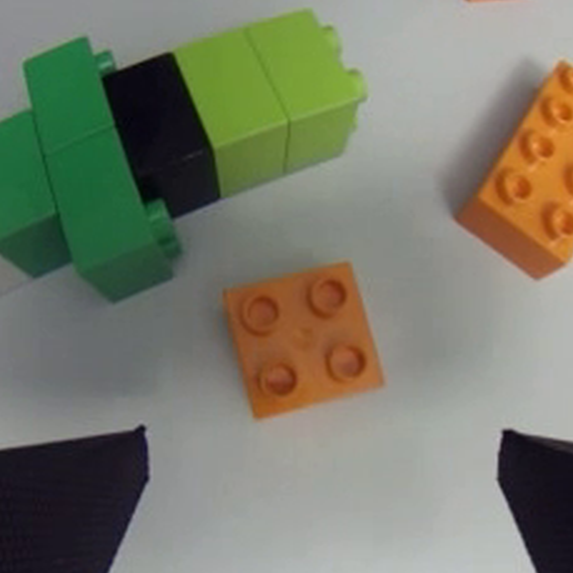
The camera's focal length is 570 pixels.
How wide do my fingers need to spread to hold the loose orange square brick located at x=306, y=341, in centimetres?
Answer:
Approximately 3.2 centimetres
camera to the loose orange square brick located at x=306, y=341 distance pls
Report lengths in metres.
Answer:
Approximately 0.130 metres
